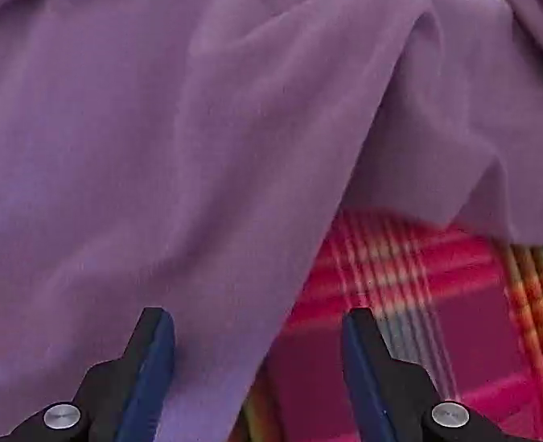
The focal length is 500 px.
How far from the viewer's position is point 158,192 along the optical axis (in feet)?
0.473

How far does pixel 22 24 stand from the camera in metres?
0.157

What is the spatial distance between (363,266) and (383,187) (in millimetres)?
31

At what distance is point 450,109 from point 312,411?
110 millimetres

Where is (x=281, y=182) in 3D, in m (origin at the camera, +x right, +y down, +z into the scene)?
(0.003, -0.010, 0.127)

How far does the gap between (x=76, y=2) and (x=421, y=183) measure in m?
0.143

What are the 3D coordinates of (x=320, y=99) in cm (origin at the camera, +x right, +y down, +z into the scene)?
(1.3, -3.2, 13.0)

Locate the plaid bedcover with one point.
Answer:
[410, 348]

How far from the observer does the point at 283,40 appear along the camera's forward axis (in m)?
0.137

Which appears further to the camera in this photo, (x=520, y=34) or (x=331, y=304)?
(x=520, y=34)

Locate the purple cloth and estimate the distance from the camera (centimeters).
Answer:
(40, 90), 15.0 centimeters

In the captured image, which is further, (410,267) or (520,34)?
(520,34)

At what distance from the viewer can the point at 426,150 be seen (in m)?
0.147

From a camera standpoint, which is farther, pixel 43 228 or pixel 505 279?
pixel 505 279

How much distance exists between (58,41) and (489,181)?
16.6cm

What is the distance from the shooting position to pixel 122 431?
0.076m

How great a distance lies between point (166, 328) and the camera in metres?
0.112

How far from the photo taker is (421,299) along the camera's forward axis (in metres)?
0.168

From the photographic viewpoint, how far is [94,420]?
0.077 meters
